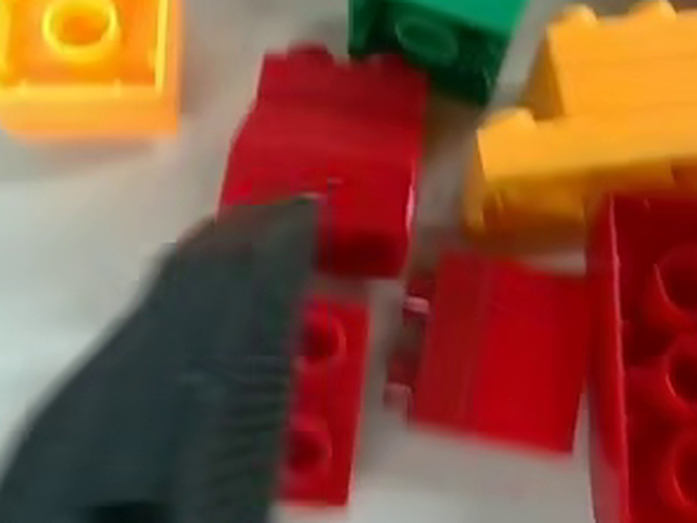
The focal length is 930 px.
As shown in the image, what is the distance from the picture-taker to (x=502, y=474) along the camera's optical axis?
0.501 ft

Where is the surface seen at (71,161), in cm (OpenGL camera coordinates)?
(-4.9, 1.8, -17.4)

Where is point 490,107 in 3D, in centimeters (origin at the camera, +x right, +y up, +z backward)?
(2.7, 3.0, -17.6)

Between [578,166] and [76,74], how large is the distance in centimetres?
8.9

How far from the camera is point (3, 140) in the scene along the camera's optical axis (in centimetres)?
17.6

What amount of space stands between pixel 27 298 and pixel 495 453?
0.274ft

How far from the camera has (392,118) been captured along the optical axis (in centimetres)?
16.0

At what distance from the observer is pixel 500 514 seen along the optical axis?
0.151 meters

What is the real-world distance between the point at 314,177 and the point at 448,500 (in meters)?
0.056

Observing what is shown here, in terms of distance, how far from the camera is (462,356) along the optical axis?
0.490ft

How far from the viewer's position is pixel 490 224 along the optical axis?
0.517ft

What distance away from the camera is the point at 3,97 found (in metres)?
0.162

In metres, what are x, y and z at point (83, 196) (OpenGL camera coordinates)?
(-0.046, 0.012, -0.172)

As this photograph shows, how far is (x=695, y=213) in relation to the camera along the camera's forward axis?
14.3 cm

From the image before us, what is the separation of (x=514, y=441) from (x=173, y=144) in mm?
81

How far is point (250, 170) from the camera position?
0.509 feet

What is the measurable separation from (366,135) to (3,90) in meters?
0.061
